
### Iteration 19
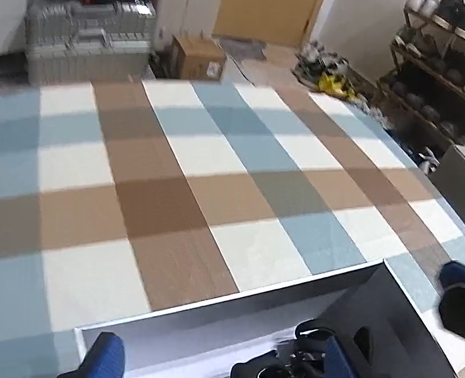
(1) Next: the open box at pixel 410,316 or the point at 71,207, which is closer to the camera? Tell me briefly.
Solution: The open box at pixel 410,316 is closer.

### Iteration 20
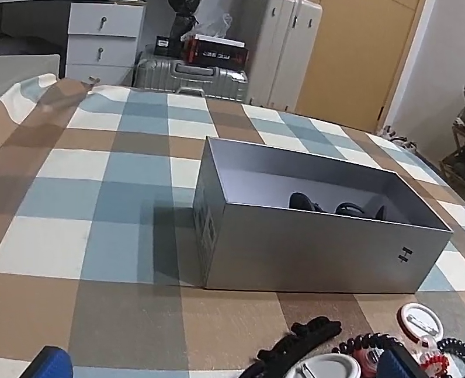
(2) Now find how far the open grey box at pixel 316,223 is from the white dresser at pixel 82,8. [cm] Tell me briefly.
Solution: About 163.7 centimeters, straight-line.
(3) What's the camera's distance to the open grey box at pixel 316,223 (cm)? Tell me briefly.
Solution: Close to 20.7 centimeters.

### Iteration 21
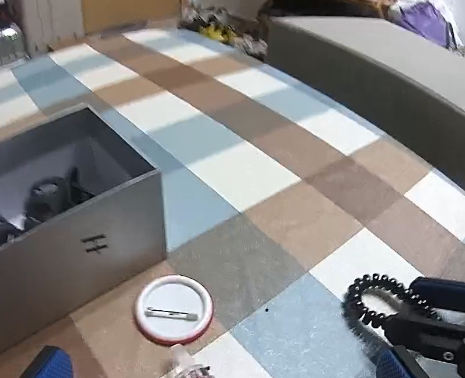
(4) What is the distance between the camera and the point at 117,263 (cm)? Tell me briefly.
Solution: Maybe 18.1 centimeters.
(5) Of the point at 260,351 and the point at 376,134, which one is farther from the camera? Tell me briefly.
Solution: The more distant is the point at 376,134.
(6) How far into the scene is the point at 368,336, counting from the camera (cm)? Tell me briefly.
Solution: Its depth is about 17.7 centimeters.
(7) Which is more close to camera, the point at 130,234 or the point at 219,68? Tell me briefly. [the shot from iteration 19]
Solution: That would be the point at 130,234.
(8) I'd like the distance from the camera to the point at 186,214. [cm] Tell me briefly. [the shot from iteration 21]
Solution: Roughly 23.8 centimeters.
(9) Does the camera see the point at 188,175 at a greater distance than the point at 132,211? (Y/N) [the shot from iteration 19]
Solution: Y
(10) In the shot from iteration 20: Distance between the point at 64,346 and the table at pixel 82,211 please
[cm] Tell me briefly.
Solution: Best guess: 12.6 centimeters.
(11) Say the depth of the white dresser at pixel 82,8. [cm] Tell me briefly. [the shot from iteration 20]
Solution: About 139.6 centimeters.
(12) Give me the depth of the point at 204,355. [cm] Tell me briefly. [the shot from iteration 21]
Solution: Depth: 16.3 centimeters.
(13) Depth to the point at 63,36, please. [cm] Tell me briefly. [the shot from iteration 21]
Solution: The camera is 142.4 centimeters from the point at 63,36.
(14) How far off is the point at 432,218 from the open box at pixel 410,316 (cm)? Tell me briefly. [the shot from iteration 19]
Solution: Close to 24.6 centimeters.
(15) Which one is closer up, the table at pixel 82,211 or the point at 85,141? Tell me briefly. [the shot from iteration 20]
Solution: The table at pixel 82,211 is nearer.
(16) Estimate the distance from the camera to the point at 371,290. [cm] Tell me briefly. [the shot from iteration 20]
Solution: The camera is 25.0 centimeters from the point at 371,290.
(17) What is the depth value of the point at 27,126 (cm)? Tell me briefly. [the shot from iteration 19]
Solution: That's 32.7 centimeters.
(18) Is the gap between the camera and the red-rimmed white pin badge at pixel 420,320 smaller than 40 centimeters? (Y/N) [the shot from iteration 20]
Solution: Y
